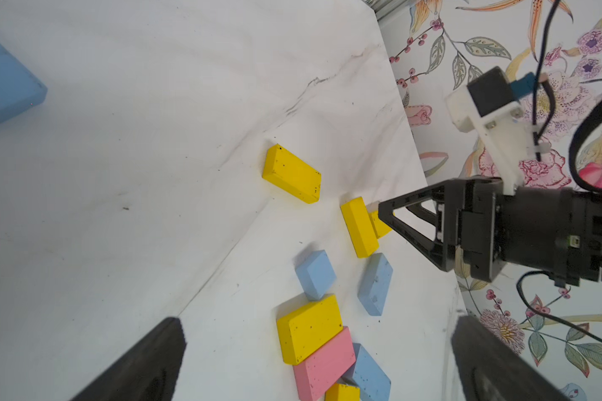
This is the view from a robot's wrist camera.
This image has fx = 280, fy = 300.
Relative to the jaws and in their own frame, the long pink block at (322, 368) is 0.00 m right, 0.14 m down and 0.07 m forward.
The lateral move that lines the hand up with the yellow block at (286, 172) is 0.03 m left.
By my estimate, the yellow block at (286, 172) is 0.26 m from the camera.
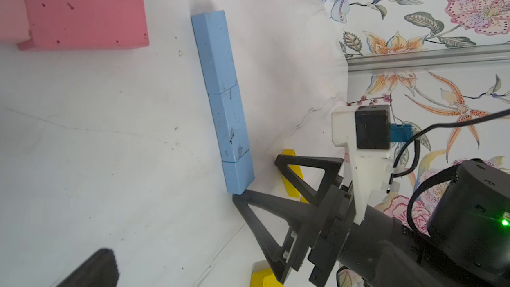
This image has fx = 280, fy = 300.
Relative to the jaws and in their own frame, the yellow block at (265, 285) is 0.02 m right, 0.20 m down and 0.12 m forward.
The lateral move that lines the hand up with the small blue block at (224, 102) is 0.02 m left.
By my estimate, the small blue block at (224, 102) is 0.23 m from the camera.
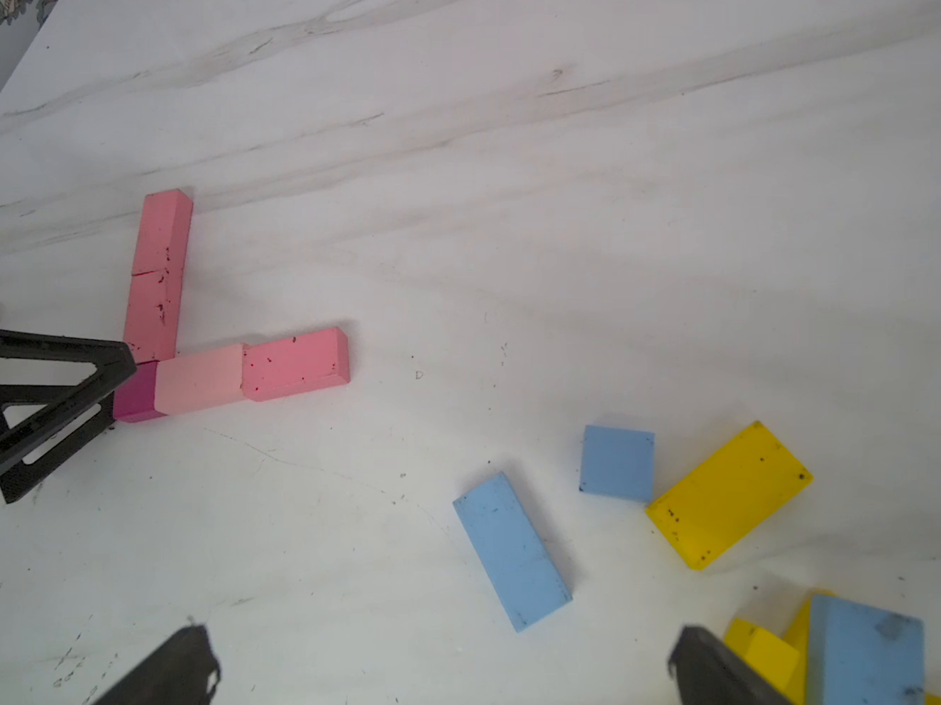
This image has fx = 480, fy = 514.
The lateral move that lines the hand up with the long pink block at (304, 363) is 0.08 m left.
By my estimate, the blue square at (617, 452) is 0.22 m from the camera.
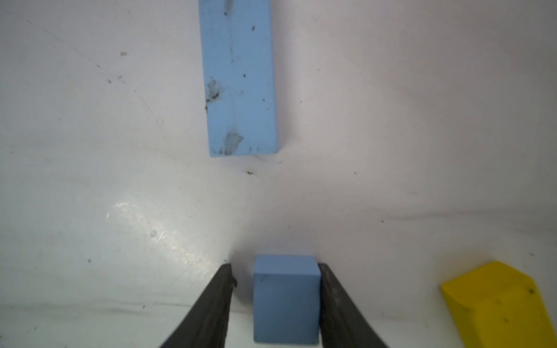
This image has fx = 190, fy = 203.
The lateral move that lines the hand up with the yellow block at (494, 299) is 0.10 m right.
By my estimate, the blue block at (236, 45) is 0.08 m from the camera.
